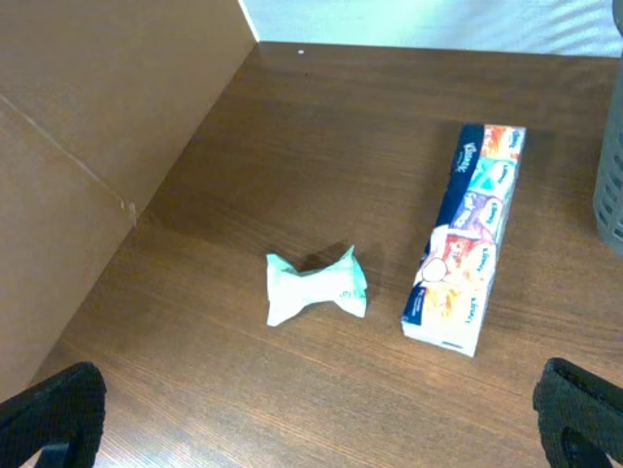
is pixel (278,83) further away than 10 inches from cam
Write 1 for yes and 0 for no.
1
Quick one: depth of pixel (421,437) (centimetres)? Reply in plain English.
The z-distance from the camera to pixel (421,437) is 40.3 centimetres.
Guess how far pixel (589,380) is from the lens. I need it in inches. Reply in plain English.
From the viewpoint of this photo, pixel (589,380) is 3.1 inches away.
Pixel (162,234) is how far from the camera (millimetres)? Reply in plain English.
Measured from the camera, pixel (162,234) is 641 millimetres away.
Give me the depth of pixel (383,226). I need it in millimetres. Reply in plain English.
Relative to the camera, pixel (383,226) sits at a depth of 532 millimetres.
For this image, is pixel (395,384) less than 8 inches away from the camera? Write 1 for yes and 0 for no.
0
